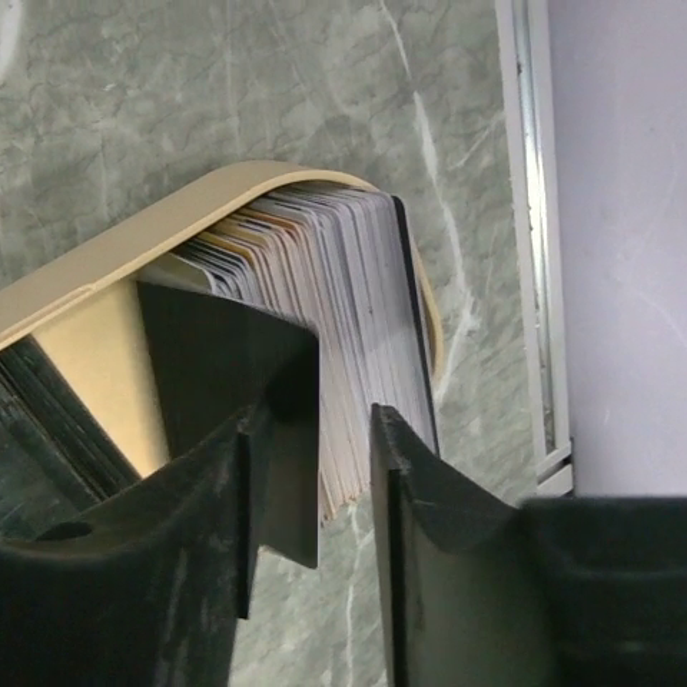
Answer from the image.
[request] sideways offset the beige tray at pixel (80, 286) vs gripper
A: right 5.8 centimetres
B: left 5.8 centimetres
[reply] B: left 5.8 centimetres
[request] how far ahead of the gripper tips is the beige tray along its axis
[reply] 2.5 centimetres
